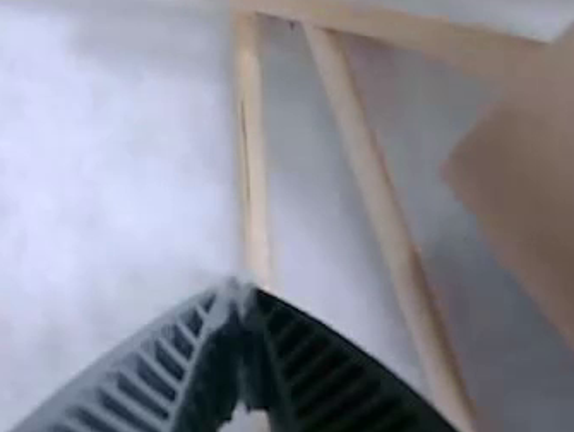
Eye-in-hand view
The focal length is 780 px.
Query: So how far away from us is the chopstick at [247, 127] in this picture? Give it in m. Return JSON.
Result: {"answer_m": 0.140}
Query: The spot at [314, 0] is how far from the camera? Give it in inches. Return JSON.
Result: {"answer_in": 5.2}
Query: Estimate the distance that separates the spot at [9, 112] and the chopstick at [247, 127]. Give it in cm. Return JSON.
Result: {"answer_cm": 4.5}
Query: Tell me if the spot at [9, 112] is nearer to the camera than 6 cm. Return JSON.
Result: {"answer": false}
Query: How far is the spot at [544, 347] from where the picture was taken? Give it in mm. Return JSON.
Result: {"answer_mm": 137}
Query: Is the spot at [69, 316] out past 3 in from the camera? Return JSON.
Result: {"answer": true}
